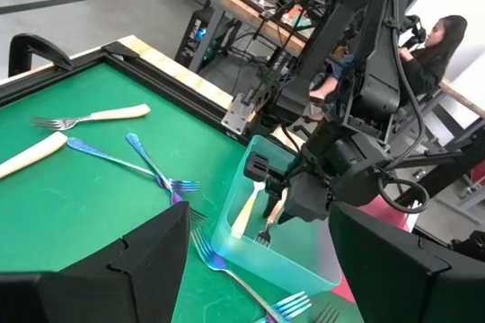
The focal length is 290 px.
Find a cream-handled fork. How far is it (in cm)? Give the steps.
Location: (62, 124)
Opposite edges: (34, 125), (149, 112)
Apparent size = sqrt((149 - 34)^2 + (125 - 112)^2) = 116 px
Actual size: about 18.7 cm
Depth = focal length * actual size / apparent size = 290 * 18.7 / 116 = 46.8 cm
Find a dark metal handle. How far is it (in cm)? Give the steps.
Location: (28, 44)
Opposite edges: (9, 55), (61, 50)
Apparent size = sqrt((61 - 9)^2 + (55 - 50)^2) = 52 px
Actual size: about 9.1 cm
Depth = focal length * actual size / apparent size = 290 * 9.1 / 52 = 50.8 cm
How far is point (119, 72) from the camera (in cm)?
60.1
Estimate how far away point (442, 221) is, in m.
2.897
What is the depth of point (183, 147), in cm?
53.5
